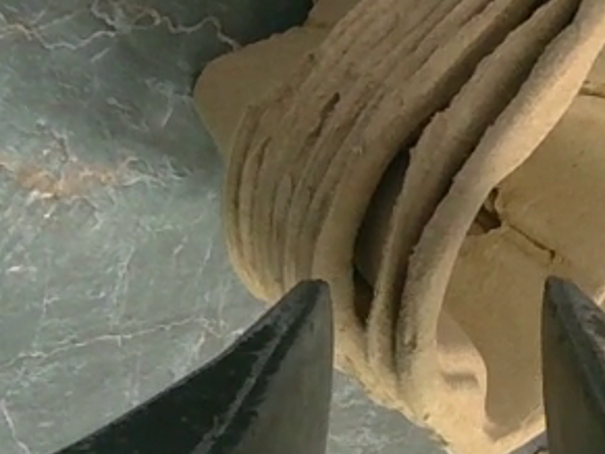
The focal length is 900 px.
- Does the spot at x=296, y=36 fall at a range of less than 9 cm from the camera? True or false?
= false
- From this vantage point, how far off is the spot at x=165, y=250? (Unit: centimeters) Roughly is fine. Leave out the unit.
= 23
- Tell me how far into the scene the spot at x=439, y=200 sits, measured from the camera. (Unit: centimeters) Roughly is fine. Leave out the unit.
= 15
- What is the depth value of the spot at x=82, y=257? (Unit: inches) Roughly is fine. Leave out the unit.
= 8
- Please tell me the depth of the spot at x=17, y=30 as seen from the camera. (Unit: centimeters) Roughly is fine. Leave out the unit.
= 18
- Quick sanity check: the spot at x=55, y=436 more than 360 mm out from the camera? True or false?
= false
